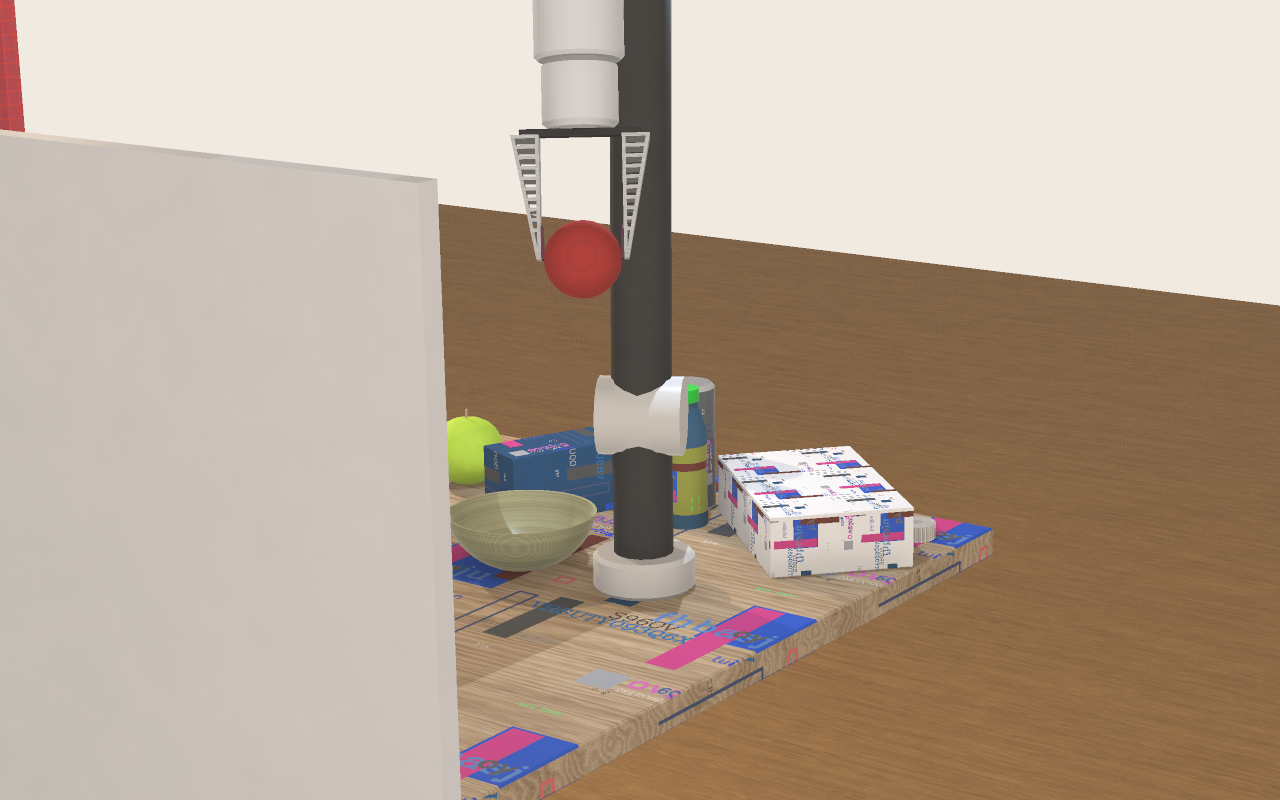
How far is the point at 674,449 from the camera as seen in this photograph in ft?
7.339

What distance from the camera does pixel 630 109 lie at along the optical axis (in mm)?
2192

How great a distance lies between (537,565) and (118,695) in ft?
1.576

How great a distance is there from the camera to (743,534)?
7.932 feet

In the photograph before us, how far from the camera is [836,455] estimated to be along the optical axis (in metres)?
2.500

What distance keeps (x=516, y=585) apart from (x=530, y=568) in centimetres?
3.3

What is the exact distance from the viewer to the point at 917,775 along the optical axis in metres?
3.740

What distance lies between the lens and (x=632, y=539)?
2264 mm

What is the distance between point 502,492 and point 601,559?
7.71 inches

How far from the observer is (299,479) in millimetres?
1806

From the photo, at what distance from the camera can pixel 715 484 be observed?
8.303 feet

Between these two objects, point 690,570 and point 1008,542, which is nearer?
point 690,570

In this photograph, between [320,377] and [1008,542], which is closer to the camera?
[320,377]

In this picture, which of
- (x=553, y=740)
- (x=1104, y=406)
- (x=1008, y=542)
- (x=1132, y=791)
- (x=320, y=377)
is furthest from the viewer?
(x=1104, y=406)

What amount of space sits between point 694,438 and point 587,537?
0.146 meters

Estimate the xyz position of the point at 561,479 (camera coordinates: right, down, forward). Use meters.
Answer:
(-0.080, 0.081, 2.495)

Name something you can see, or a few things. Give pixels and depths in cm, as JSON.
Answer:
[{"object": "bowl", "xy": [522, 518], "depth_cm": 243.1}]

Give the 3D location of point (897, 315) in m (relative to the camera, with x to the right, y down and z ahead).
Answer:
(0.717, -0.235, 6.806)
